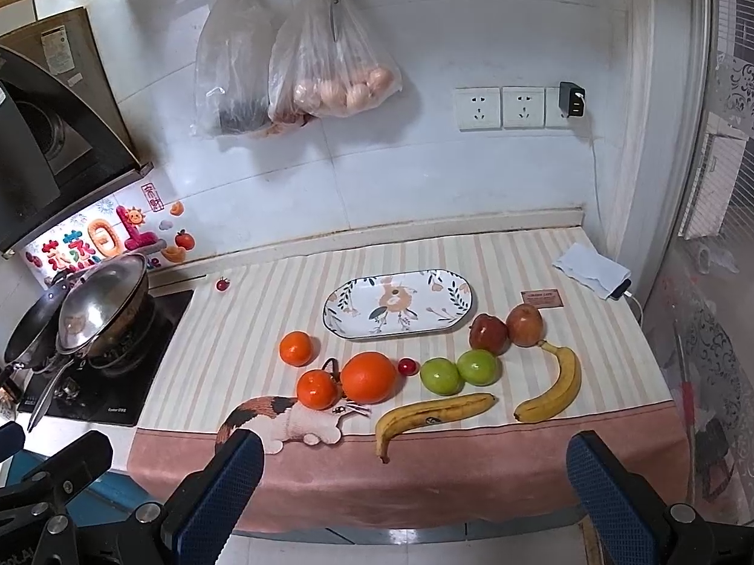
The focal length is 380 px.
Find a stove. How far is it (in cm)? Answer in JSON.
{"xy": [121, 390], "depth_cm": 63.9}
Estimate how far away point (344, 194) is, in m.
0.754
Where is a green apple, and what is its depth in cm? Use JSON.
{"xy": [438, 373], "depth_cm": 53.8}
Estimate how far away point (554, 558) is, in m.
0.956
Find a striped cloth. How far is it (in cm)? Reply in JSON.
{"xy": [222, 359], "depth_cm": 66.7}
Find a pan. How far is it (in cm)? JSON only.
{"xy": [105, 300], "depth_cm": 58.8}
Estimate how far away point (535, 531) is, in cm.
102.4
